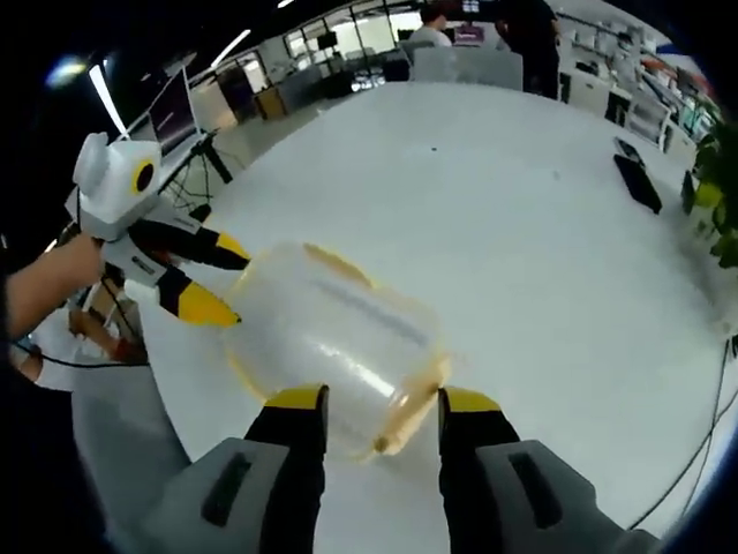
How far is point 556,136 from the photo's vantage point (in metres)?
0.344

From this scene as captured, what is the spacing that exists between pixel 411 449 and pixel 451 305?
0.130 m

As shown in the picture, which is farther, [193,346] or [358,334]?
[193,346]

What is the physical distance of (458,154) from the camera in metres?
0.348

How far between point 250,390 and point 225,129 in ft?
20.199

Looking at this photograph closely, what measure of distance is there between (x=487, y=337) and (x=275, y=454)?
185mm

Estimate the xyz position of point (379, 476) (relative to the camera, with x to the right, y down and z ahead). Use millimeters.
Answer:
(1, 154, 148)

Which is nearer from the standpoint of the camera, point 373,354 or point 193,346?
point 373,354

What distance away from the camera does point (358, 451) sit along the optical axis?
16.3 centimetres

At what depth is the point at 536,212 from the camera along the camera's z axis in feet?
0.818

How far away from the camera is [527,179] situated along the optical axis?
285 millimetres

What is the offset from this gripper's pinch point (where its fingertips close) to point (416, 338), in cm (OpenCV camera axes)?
(2.1, -0.6, 7.9)

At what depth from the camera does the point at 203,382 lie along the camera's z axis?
0.744ft

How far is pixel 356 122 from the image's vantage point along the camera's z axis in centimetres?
52.7

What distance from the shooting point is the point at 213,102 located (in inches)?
129.27

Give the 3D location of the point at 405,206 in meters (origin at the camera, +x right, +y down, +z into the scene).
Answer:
(0.033, -0.096, 0.300)

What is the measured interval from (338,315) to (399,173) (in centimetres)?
23.5

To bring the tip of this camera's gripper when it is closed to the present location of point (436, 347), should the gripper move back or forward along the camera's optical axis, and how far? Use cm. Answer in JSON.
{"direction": "forward", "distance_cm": 7.0}

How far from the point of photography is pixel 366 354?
0.209 m

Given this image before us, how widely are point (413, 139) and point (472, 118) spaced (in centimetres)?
16.9

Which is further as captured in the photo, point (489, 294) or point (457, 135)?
point (457, 135)

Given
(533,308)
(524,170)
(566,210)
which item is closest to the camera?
(533,308)

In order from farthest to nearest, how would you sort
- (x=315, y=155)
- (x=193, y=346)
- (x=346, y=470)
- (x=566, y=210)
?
(x=315, y=155) → (x=193, y=346) → (x=566, y=210) → (x=346, y=470)

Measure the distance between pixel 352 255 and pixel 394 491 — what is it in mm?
239

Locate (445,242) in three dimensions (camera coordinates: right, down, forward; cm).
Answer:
(7.1, -4.1, 25.4)

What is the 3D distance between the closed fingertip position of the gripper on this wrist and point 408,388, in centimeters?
6.8

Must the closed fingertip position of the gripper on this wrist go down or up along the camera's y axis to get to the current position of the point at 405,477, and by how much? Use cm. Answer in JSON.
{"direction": "down", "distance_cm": 9.6}
